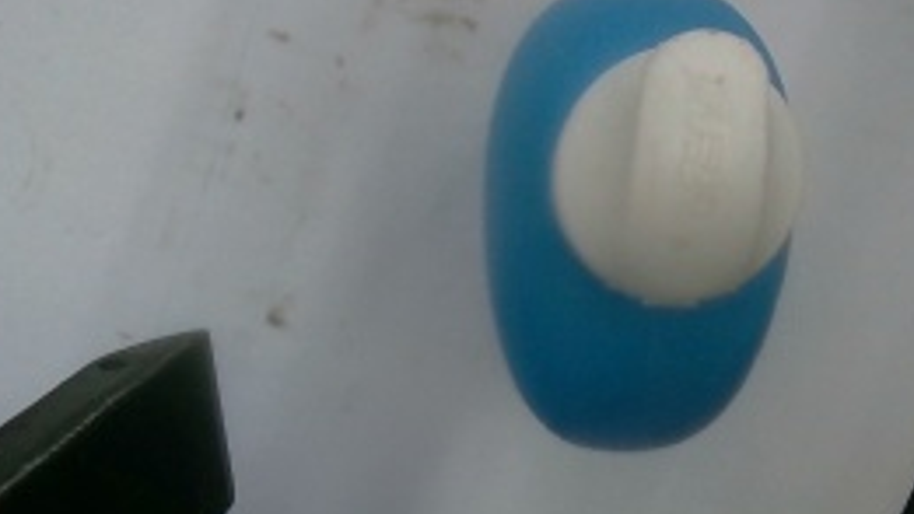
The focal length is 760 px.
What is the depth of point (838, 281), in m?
0.289
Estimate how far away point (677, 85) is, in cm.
8.7
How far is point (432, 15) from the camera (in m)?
0.274
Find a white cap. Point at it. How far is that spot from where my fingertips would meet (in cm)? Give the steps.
Where the fingertips would meet: pixel (587, 383), depth ~ 11.4 cm
White cap: pixel (677, 145), depth ~ 8.9 cm
Ahead = object depth - fingertip depth = 8.9 - 11.4 = -2.5 cm
Right of the fingertips ~ 0.9 cm
Down from the fingertips ~ -2.9 cm
Total distance = sqrt(ahead**2 + right**2 + down**2) = sqrt((-2.5)**2 + 0.9**2 + (-2.9)**2) = 3.9 cm
